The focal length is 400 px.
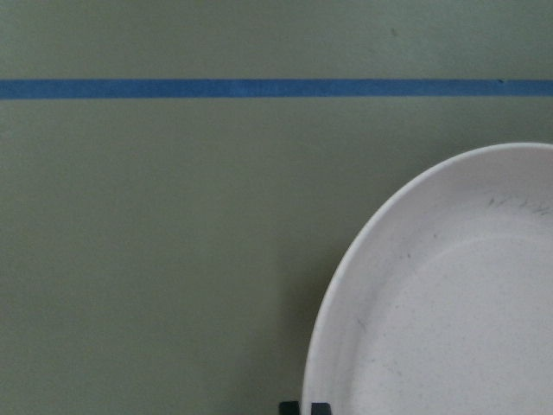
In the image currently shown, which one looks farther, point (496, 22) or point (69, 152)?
point (496, 22)

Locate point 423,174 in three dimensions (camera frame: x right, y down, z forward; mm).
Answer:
(62, -15, 171)

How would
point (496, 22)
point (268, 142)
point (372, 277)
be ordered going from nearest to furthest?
1. point (372, 277)
2. point (268, 142)
3. point (496, 22)

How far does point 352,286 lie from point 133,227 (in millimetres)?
101

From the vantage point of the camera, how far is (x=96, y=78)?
190 mm

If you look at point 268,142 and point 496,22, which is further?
point 496,22

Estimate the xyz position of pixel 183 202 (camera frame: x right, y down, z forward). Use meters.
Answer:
(-0.044, -0.003, 0.188)

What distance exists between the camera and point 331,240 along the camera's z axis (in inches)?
7.70

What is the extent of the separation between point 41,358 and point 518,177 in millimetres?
228

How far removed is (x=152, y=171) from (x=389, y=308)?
126 millimetres

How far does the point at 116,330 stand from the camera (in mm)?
176

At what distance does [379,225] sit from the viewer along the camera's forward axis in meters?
0.168

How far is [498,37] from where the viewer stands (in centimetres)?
22.5

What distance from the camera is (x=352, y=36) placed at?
0.698 ft

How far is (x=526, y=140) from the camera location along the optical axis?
21.9 centimetres

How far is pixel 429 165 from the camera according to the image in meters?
0.209

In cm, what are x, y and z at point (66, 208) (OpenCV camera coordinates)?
(-9.4, 0.0, 18.0)

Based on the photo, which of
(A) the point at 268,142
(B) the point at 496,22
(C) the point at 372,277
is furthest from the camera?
(B) the point at 496,22

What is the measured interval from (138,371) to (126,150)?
0.100 meters

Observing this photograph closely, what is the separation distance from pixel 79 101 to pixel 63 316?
0.322 feet

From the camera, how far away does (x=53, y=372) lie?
171 mm

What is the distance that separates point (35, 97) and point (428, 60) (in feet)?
0.649
